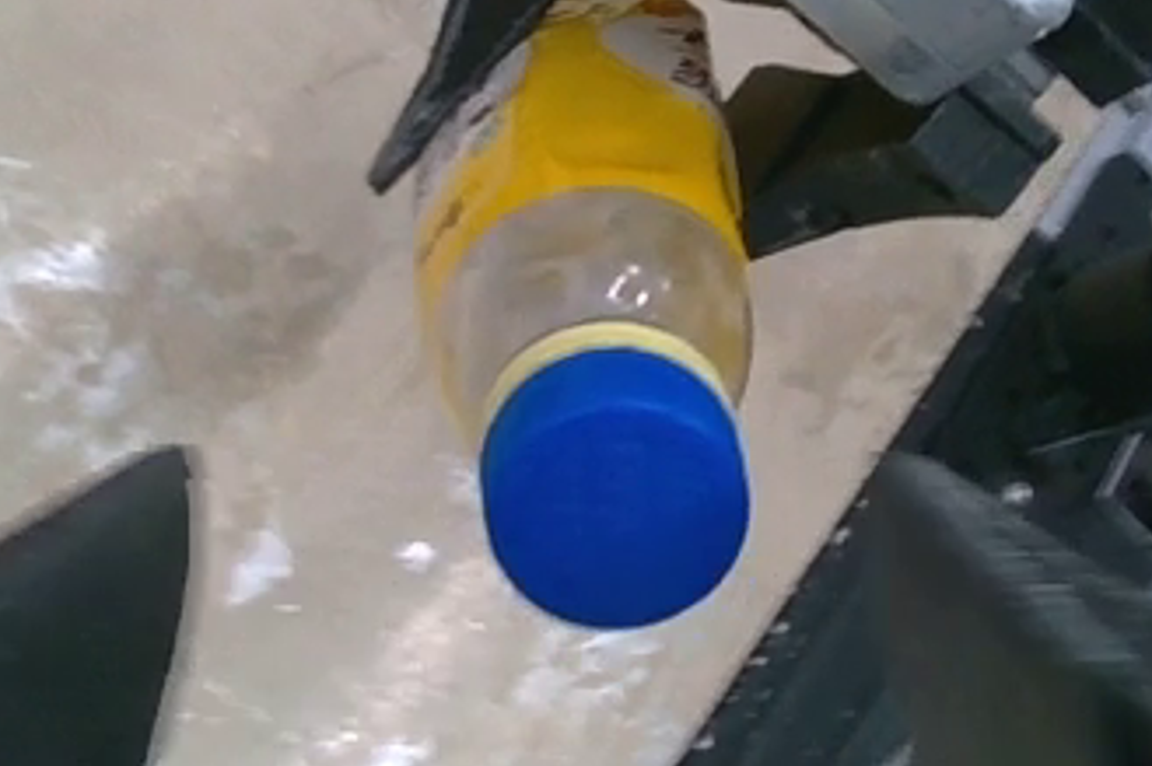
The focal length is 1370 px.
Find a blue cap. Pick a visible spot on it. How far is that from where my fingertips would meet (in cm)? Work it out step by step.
Where the fingertips would meet: at (527, 478), depth ~ 14.8 cm
Blue cap: at (618, 494), depth ~ 15.3 cm
Ahead = object depth - fingertip depth = 15.3 - 14.8 = 0.5 cm
Right of the fingertips ~ 1.0 cm
Down from the fingertips ~ 0.3 cm
Total distance = sqrt(ahead**2 + right**2 + down**2) = sqrt(0.5**2 + 1.0**2 + 0.3**2) = 1.2 cm
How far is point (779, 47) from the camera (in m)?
0.547
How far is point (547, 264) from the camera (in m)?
0.183
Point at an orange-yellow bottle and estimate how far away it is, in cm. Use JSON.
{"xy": [586, 309], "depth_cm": 17.3}
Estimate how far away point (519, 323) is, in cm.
17.6
